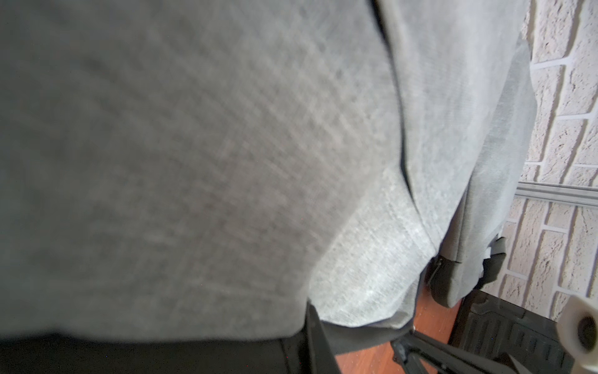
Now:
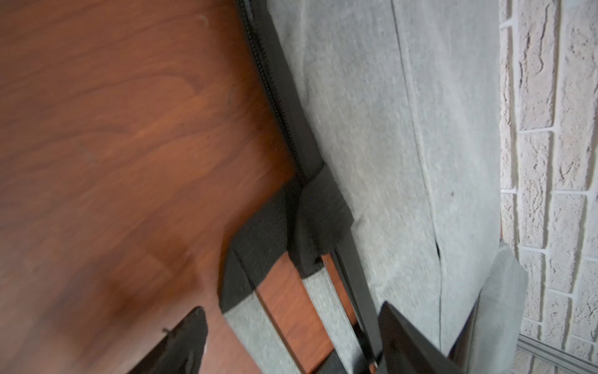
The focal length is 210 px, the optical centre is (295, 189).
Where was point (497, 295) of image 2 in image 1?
[504, 132]
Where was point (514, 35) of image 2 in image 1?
out of view
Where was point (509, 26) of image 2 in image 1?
out of view
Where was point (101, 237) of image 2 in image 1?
out of view
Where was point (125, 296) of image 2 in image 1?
out of view
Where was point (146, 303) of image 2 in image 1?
out of view
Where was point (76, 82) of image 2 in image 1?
out of view
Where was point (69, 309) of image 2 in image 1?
out of view
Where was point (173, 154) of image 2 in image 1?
out of view
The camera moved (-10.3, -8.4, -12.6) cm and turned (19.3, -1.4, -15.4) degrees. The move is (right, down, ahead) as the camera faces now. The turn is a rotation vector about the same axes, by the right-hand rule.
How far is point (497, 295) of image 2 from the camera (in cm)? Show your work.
Match in image 1: (504, 132)
Lens distortion: small, but non-square pixels can throw off triangulation
Depth ~ 35.1 cm
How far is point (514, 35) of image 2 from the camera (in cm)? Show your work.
Match in image 1: out of view, so can't triangulate
Depth ~ 32.3 cm
